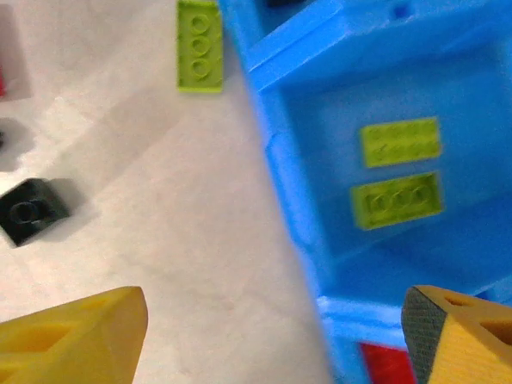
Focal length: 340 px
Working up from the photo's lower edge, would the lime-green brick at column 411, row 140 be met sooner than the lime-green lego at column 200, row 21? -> yes
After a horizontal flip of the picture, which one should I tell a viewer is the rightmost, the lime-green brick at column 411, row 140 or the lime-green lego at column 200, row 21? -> the lime-green lego
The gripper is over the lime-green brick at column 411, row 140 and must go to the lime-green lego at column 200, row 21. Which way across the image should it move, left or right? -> left
